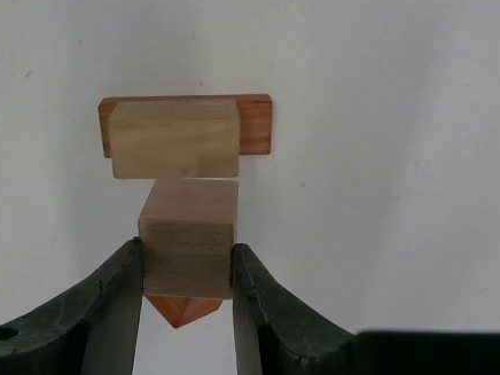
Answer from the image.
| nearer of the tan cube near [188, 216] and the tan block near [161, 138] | The tan cube |
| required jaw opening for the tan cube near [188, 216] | 29 mm |
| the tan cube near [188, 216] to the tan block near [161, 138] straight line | 75 mm |
